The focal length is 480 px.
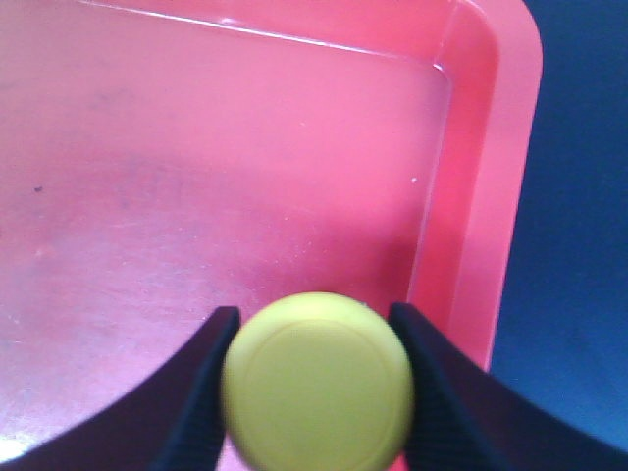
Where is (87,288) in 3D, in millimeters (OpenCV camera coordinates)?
(-91, 28, 199)

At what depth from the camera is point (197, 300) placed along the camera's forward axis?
194 mm

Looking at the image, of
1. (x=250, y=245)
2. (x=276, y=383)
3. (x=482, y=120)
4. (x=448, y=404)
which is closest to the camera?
(x=448, y=404)

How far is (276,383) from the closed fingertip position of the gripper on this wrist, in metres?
0.021

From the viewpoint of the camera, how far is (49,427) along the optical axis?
0.623 feet

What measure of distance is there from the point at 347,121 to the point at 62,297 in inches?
5.41

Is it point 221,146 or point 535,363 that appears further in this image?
point 221,146

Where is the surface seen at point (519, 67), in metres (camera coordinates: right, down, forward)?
(0.072, -0.053, 0.170)

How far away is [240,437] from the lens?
0.101 meters

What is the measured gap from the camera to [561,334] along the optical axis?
0.595ft

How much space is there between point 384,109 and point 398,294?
77 mm

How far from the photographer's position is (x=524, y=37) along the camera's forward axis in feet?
0.560

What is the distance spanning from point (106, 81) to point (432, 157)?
5.73 inches

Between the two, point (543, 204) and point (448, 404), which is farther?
point (543, 204)

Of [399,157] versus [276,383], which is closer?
[276,383]

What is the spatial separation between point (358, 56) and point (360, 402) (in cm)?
15.2

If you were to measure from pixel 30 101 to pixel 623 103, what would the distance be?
25.1 cm

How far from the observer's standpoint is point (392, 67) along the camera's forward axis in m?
0.205

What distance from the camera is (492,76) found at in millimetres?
175

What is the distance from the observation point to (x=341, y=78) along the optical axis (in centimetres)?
20.7

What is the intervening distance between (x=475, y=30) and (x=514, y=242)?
81 mm

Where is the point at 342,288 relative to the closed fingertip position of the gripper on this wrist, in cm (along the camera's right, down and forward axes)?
(1.2, -0.3, 7.0)

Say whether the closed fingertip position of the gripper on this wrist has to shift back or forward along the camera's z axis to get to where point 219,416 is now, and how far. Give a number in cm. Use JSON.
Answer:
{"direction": "back", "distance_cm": 1.8}

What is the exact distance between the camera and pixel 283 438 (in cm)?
10.0

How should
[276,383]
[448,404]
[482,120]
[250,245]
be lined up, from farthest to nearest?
[250,245]
[482,120]
[276,383]
[448,404]

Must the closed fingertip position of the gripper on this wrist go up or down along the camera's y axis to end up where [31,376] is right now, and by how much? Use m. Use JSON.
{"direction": "down", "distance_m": 0.032}

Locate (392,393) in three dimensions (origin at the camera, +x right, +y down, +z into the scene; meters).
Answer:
(0.017, 0.036, 0.102)
